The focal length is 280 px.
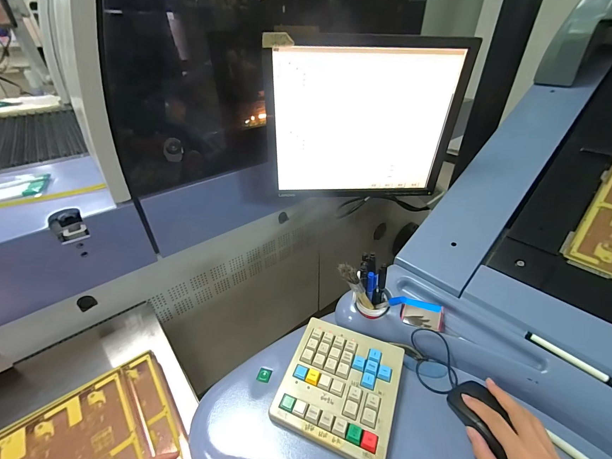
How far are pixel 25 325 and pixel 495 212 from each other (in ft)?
3.170

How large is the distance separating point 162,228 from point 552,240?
0.744m

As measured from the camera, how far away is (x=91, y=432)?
0.431 meters

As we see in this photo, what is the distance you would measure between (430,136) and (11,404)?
0.952 metres

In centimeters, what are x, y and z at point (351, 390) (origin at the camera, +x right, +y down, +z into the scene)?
(6.4, 22.5, 39.7)

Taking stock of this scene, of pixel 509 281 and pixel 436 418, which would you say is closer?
pixel 436 418

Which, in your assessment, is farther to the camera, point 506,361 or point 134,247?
point 134,247

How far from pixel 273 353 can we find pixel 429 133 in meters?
0.515

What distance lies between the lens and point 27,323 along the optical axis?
586 millimetres

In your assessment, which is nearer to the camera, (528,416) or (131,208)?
(528,416)

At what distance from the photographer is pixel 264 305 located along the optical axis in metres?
1.075

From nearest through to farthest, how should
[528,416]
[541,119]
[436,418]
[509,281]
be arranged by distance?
1. [528,416]
2. [436,418]
3. [509,281]
4. [541,119]

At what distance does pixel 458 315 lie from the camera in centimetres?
46.0

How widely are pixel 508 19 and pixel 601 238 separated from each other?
831 mm

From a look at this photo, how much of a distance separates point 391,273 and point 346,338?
151 millimetres

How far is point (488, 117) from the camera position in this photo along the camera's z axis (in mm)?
1053

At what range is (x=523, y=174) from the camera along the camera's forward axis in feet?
1.867

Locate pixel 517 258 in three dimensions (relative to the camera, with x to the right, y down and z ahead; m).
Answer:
(0.360, 0.048, 0.479)

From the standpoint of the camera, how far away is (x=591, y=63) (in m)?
0.692

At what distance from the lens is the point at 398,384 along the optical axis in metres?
0.405

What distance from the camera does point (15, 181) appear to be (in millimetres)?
602

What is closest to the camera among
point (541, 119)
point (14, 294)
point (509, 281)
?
point (509, 281)

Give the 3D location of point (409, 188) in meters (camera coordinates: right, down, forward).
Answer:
(0.238, -0.094, 0.644)
